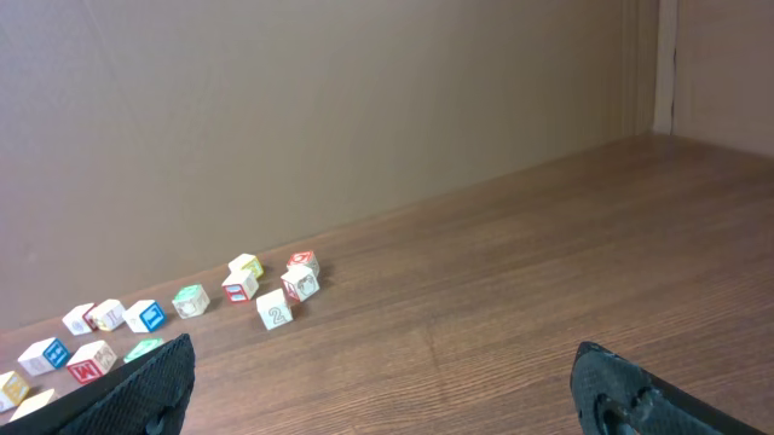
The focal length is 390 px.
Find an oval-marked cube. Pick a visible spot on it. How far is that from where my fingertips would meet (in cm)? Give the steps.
Where the fingertips would meet: at (382, 360), depth ≈ 9.5 cm
Oval-marked cube: at (44, 357), depth ≈ 47.1 cm
Ahead = object depth - fingertip depth = 47.1 - 9.5 = 37.6 cm
Right of the fingertips ≈ -41.1 cm
Down from the fingertips ≈ 13.6 cm
Total distance = sqrt(ahead^2 + right^2 + down^2) = sqrt(37.6^2 + (-41.1)^2 + 13.6^2) = 57.3 cm
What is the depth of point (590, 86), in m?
0.610
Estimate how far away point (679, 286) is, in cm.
33.7
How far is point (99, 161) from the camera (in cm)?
54.3
